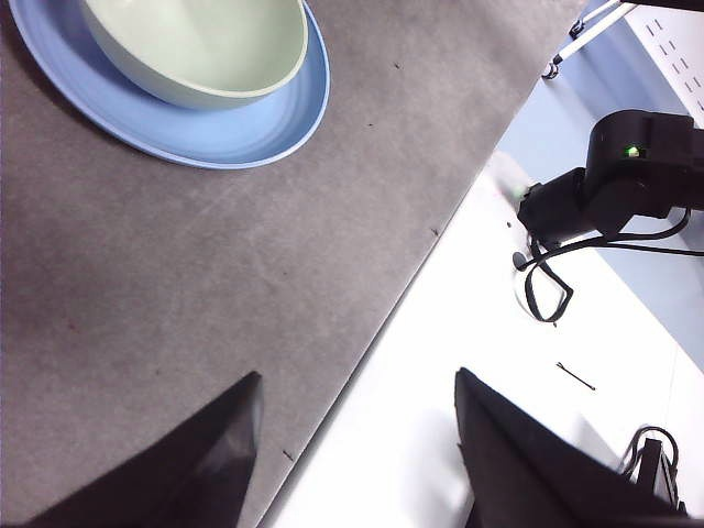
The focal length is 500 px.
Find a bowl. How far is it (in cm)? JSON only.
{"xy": [199, 54], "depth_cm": 34.6}
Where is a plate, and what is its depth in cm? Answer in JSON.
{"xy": [255, 134], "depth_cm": 35.0}
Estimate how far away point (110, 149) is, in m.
0.294
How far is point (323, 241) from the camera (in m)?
0.362
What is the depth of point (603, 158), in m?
0.395
